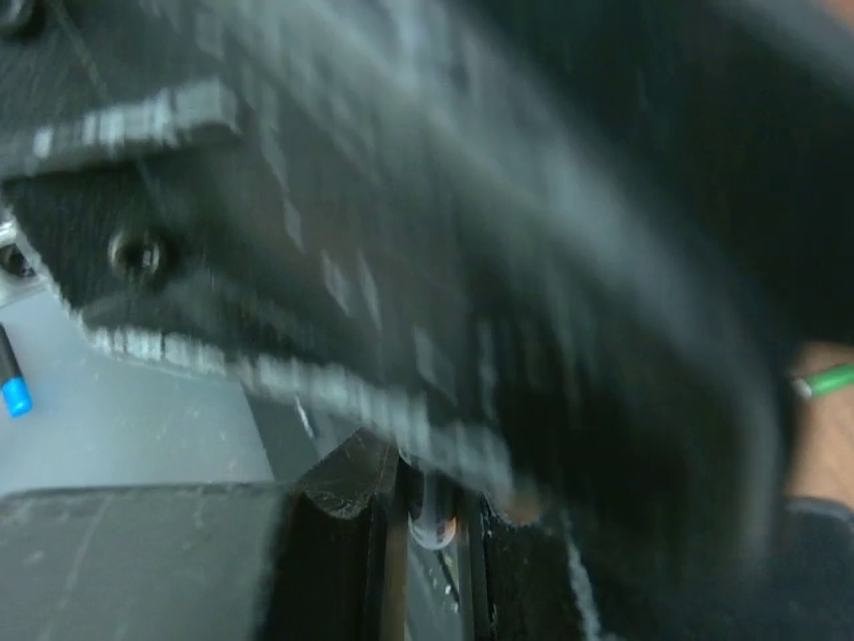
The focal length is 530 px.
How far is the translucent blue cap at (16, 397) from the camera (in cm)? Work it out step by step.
Physical span ≈ 3.9 cm
Edges: (10, 379), (23, 414)
Span in pixels = √((23 − 10)² + (414 − 379)²) = 37 px
Distance = focal length × physical span / span in pixels = 530 × 3.9 / 37 = 55.9 cm
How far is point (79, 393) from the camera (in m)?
0.527
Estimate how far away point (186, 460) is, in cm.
47.6
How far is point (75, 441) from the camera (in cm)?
52.4
